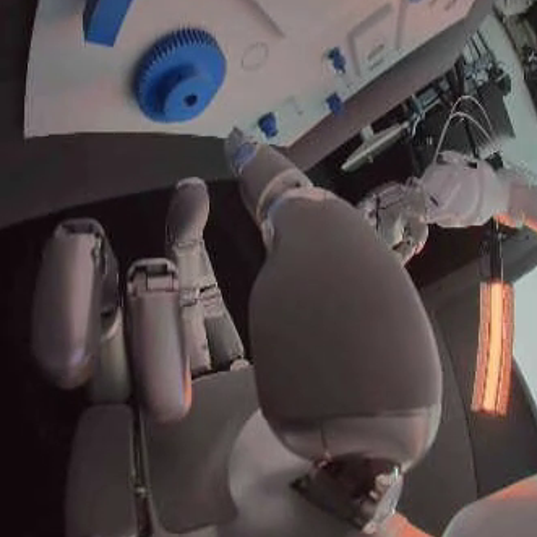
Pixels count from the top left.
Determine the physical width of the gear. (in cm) approximately 5.7 cm
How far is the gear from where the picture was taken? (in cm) approximately 10.6 cm
